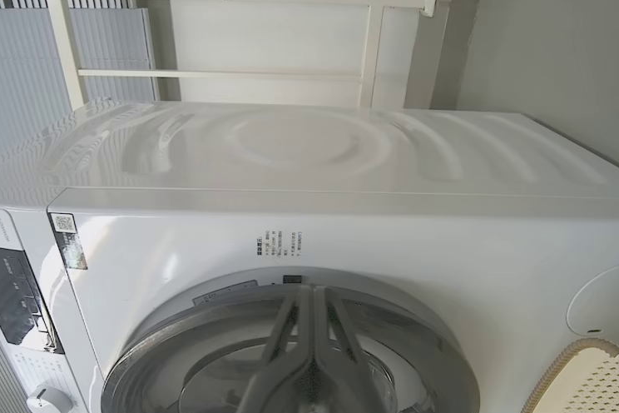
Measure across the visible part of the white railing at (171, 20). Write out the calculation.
True size ≈ 80.1 cm
Edges: (51, 20), (382, 20)
Size in pixels = 382 − 51 = 331 px
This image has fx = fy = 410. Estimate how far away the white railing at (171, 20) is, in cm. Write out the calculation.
Distance = focal length × true size ÷ size in pixels = 410 × 80.1 ÷ 331 = 99.2 cm
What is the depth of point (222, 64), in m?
1.11
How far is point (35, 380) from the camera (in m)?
0.51
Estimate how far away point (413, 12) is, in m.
1.05
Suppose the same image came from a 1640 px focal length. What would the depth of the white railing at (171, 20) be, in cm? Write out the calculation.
Distance = focal length × true size ÷ size in pixels = 1640 × 80.1 ÷ 331 = 396.9 cm
